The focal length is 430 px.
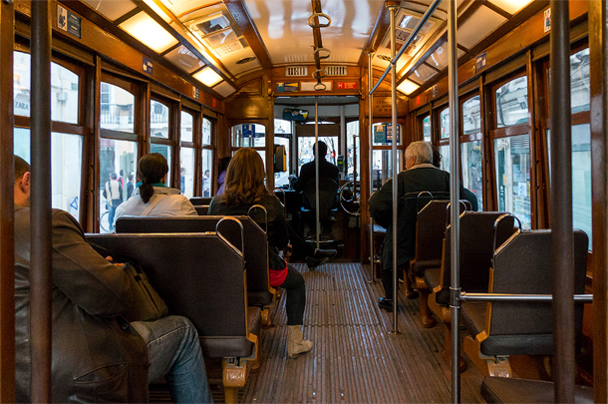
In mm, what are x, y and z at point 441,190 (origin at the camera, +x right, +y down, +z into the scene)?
(1081, -94, 3416)

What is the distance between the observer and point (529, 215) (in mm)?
3207

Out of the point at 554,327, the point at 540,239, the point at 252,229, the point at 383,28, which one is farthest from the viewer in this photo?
the point at 383,28

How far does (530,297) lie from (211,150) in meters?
5.01

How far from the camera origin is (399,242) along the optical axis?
3.53m

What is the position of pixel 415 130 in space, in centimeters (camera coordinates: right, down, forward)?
(151, -98, 589)

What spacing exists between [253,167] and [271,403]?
139 cm

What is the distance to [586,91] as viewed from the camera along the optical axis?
8.05 feet

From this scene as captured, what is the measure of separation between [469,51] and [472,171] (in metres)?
1.16

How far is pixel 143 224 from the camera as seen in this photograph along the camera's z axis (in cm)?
244

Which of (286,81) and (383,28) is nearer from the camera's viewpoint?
(383,28)

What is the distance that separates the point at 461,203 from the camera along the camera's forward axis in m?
3.03

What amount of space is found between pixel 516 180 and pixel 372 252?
5.31ft

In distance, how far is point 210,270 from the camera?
199 centimetres

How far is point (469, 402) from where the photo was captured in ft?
7.47

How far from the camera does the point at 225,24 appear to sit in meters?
3.96

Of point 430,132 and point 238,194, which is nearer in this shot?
point 238,194

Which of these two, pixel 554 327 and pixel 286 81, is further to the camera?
pixel 286 81

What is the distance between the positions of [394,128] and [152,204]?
1.72m

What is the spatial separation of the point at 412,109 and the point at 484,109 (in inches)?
83.7

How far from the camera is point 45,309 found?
704mm

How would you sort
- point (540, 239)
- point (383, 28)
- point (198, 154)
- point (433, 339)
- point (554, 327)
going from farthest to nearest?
point (198, 154) → point (383, 28) → point (433, 339) → point (540, 239) → point (554, 327)

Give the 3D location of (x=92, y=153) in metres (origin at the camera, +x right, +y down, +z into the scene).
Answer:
(-1.45, -0.34, 2.97)
